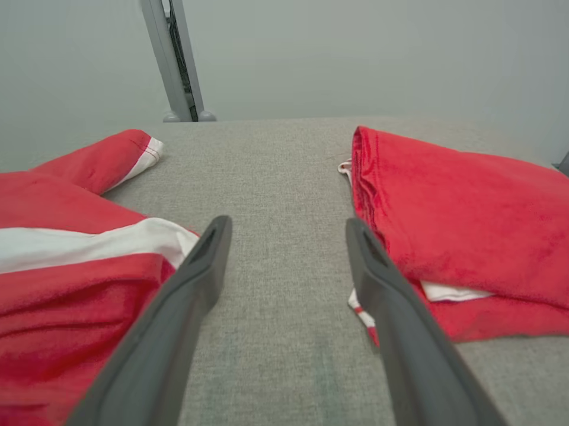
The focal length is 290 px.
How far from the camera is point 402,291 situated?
2.90 inches

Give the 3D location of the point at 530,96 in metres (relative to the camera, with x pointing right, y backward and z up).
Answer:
(0.563, -0.633, 0.269)

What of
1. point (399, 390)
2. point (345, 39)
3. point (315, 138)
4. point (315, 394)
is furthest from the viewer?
point (345, 39)

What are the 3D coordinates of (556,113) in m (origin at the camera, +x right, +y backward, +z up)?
(0.658, -0.664, 0.241)

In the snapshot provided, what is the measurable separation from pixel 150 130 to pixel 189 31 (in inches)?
12.22

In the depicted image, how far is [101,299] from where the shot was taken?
0.414 ft

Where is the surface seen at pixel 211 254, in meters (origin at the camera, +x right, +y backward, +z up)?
(-0.021, -0.085, -0.012)

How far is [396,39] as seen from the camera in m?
0.56

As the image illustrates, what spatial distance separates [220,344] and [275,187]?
5.22 inches

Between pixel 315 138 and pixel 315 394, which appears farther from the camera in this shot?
pixel 315 138

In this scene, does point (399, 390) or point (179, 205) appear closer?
point (399, 390)

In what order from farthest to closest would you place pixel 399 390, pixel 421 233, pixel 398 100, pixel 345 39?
pixel 398 100 → pixel 345 39 → pixel 421 233 → pixel 399 390

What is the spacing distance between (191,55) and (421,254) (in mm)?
592

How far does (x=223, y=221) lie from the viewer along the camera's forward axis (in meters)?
0.10

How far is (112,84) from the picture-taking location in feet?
1.94

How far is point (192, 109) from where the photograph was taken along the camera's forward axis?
25.90 inches

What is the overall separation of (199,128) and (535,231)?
33.2cm

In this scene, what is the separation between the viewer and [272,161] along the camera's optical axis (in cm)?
27.8

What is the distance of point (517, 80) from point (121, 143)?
782 mm

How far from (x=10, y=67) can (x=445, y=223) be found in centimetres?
79.3

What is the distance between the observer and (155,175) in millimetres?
261

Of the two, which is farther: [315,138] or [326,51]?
[326,51]

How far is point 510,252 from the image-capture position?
0.17 metres
